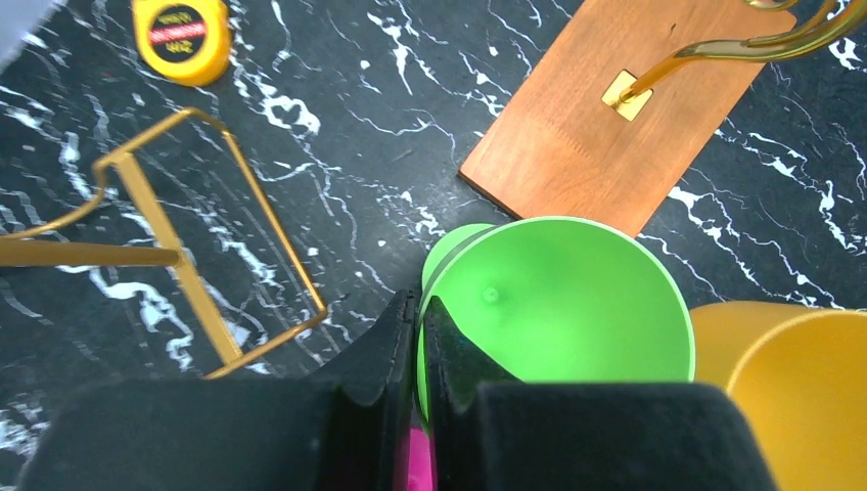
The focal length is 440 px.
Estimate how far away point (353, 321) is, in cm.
31.1
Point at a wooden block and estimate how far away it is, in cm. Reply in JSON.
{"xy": [564, 159], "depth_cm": 28.8}
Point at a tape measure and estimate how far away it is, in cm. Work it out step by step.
Pixel: (182, 28)
Endpoints: (137, 42), (230, 42)
Span in pixels = 230 - 137 = 93 px
Real span: about 5.9 cm
Depth = focal length * real span / span in pixels = 440 * 5.9 / 93 = 27.9 cm
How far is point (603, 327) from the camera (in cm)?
15.7
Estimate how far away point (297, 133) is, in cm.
31.1
